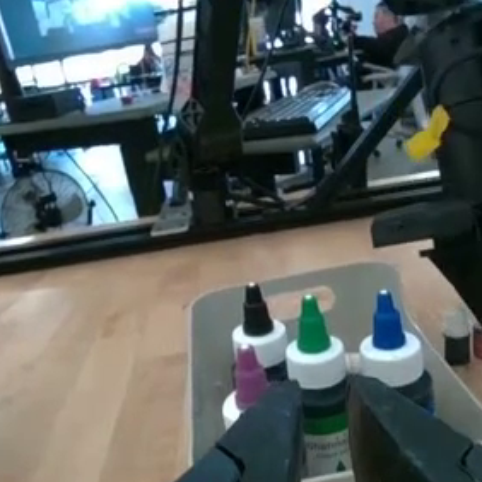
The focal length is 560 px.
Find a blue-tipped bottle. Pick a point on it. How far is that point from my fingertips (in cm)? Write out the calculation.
Where the fingertips would meet: pixel (319, 392), depth ≈ 11.0 cm
Blue-tipped bottle: pixel (390, 351), depth ≈ 24.5 cm
Ahead = object depth − fingertip depth = 24.5 − 11.0 = 13.5 cm
Right of the fingertips ≈ 4.4 cm
Down from the fingertips ≈ 0.5 cm
Distance = √(ahead² + right² + down²) = √(13.5² + 4.4² + 0.5²) = 14.2 cm
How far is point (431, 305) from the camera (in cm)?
48.6
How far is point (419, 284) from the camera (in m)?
0.526
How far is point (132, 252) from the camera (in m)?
0.733
